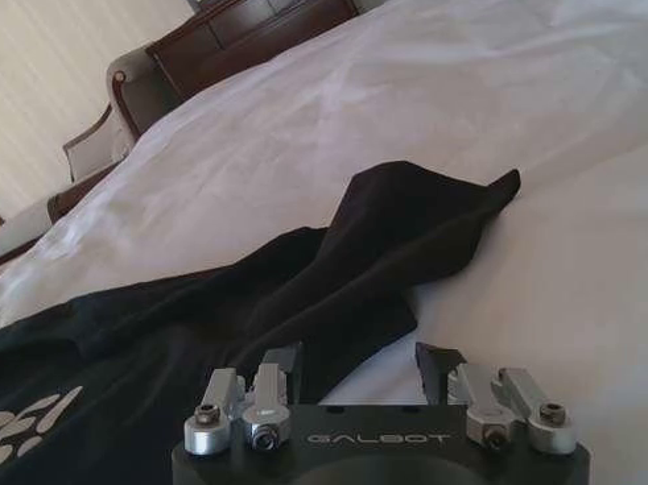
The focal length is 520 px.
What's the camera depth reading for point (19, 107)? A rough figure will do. approx. 371 cm
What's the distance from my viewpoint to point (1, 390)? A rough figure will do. approx. 40 cm
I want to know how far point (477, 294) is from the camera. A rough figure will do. approx. 22 cm
